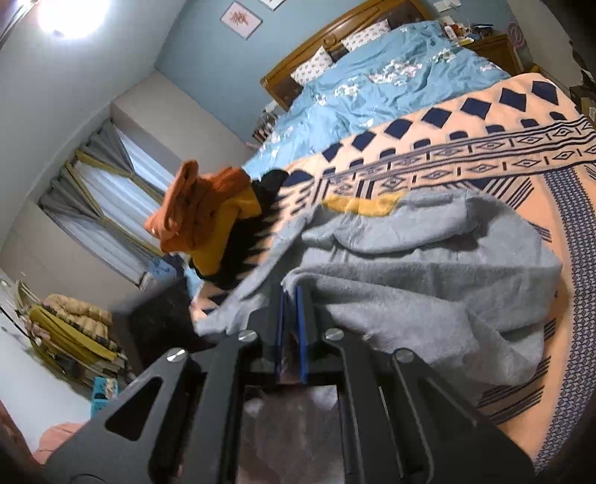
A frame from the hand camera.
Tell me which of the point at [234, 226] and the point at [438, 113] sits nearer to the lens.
The point at [438, 113], it seems.

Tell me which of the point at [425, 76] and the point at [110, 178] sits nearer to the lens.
The point at [425, 76], it seems.

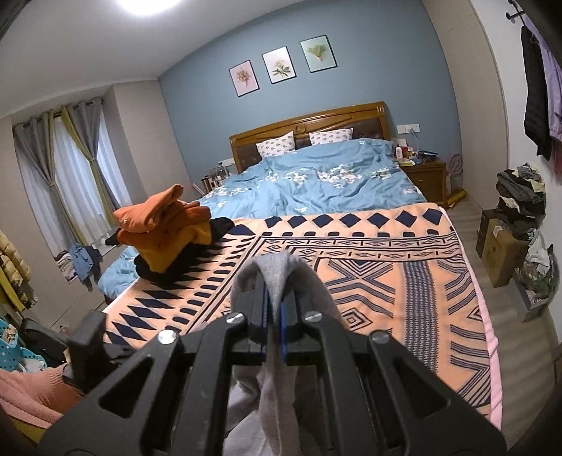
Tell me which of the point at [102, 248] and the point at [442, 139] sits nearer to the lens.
The point at [442, 139], it seems.

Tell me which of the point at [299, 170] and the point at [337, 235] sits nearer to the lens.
The point at [337, 235], it seems.

